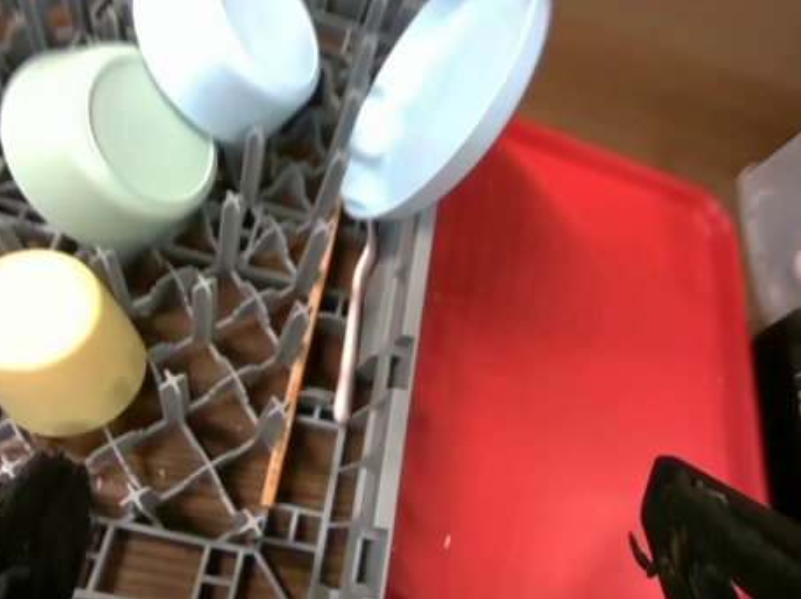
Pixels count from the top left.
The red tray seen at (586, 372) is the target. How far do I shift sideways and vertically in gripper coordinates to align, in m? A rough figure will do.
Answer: Shift 0.17m to the right and 0.18m down.
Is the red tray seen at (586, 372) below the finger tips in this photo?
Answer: No.
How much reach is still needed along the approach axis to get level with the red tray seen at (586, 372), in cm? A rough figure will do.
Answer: About 29cm.
